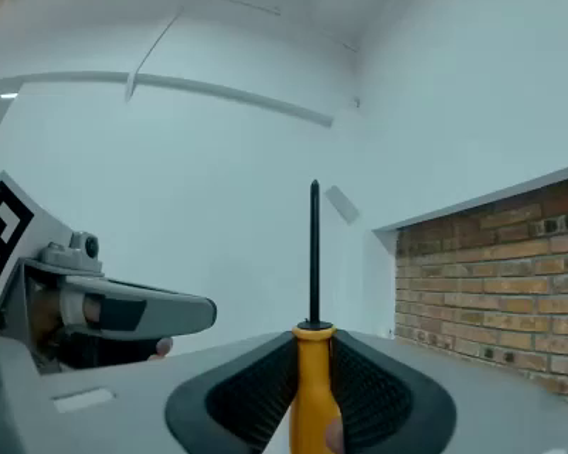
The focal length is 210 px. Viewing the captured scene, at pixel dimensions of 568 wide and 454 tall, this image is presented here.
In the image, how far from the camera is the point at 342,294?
1096 millimetres

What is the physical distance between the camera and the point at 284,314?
99.6cm

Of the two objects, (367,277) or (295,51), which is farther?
(295,51)

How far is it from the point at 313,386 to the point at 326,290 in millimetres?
1035

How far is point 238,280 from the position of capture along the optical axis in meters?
0.98

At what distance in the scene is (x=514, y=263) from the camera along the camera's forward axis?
0.44 meters

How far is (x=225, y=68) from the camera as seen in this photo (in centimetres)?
110.7

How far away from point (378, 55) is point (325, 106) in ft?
1.77

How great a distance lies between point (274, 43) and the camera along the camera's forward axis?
1.25 m

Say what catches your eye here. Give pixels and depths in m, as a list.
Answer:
- screwdriver [313, 395]: 0.095 m

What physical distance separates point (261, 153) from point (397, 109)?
29.75 inches

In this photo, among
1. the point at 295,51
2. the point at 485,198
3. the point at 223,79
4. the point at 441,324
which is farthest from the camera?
the point at 295,51

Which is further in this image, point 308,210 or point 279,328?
point 308,210

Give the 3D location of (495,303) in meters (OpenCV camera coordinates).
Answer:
(0.699, 0.264, 0.486)

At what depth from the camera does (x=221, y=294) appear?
0.94 m

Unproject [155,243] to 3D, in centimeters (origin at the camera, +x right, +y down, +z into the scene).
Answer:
(-58.0, 7.4, 91.1)

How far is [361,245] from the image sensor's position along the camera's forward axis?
40.47 inches

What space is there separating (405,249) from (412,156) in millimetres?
469
